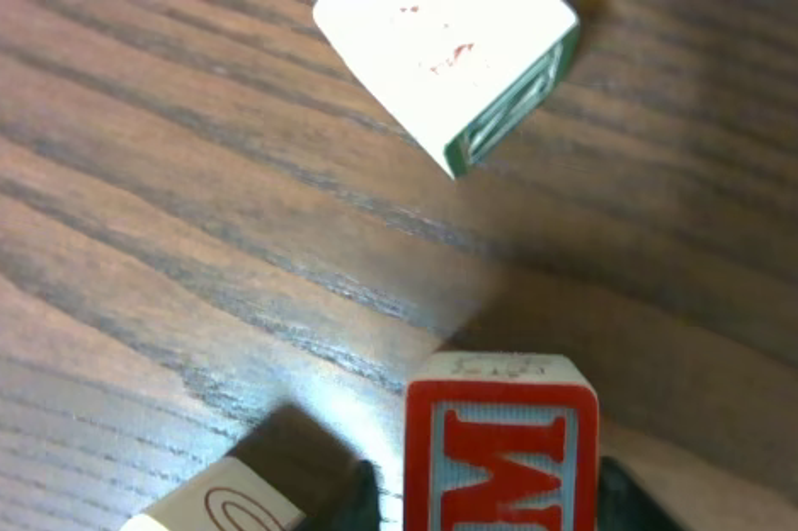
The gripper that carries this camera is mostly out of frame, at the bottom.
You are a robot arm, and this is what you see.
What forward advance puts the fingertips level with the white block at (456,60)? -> 0.7 in
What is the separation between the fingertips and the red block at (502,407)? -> 0.9 in
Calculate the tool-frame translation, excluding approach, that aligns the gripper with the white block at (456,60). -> 0.1 in left and 2.8 in up
